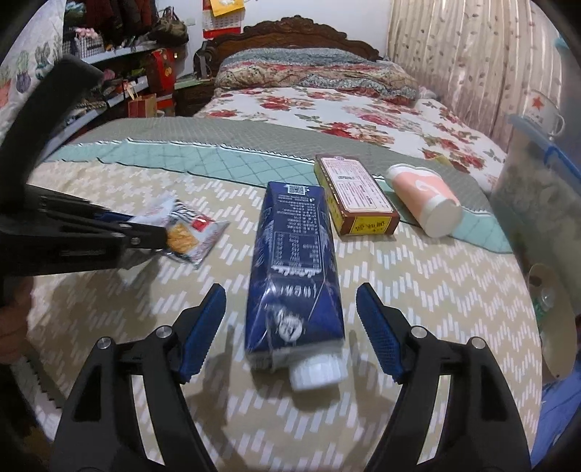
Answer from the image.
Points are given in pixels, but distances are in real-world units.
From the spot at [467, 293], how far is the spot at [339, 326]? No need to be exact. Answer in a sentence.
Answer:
The straight-line distance between the spot at [467, 293] and the spot at [339, 326] is 16 centimetres.
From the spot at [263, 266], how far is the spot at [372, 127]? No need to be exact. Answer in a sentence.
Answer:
The straight-line distance between the spot at [263, 266] and the spot at [372, 127] is 72 centimetres.
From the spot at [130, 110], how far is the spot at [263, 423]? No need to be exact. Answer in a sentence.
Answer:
The straight-line distance between the spot at [130, 110] and the spot at [263, 423] is 179 centimetres.
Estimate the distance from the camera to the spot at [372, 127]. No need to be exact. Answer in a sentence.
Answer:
The spot at [372, 127] is at a depth of 65 centimetres.
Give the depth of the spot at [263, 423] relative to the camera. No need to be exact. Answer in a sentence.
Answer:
The z-distance from the camera to the spot at [263, 423] is 9 centimetres.
